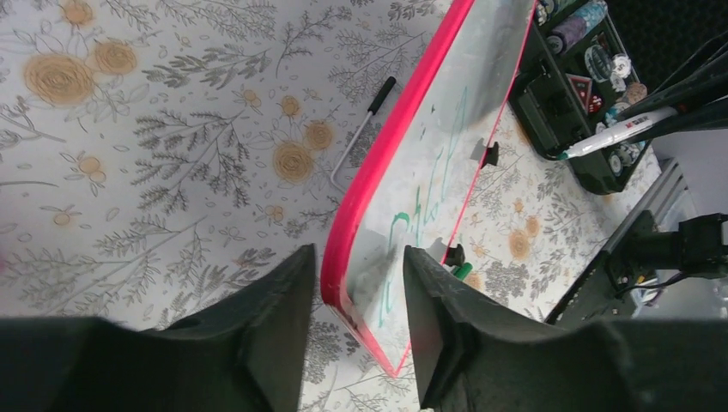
So how far away from us is the marker seen at (635,124) in this picture? In inches, please. Just the number.
8.5

quick check: the marker seen at (635,124) left or right of the tool tip
right

